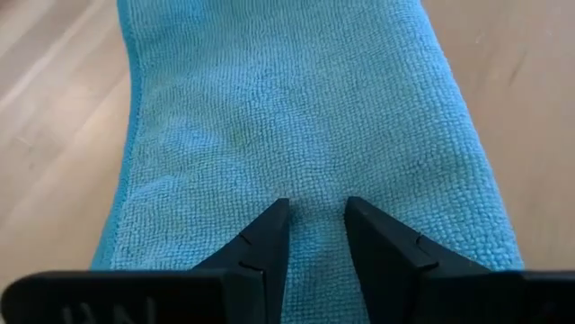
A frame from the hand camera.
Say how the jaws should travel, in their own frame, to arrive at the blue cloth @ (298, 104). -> Move the gripper 0.6 cm to the left, 3.6 cm up and 3.5 cm forward.
